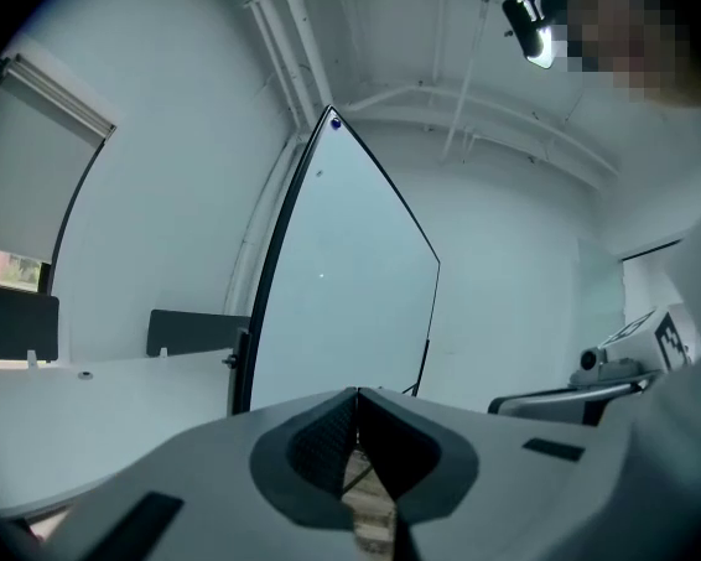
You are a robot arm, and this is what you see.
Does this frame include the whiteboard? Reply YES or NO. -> YES
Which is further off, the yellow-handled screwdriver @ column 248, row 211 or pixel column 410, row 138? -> yellow-handled screwdriver not visible
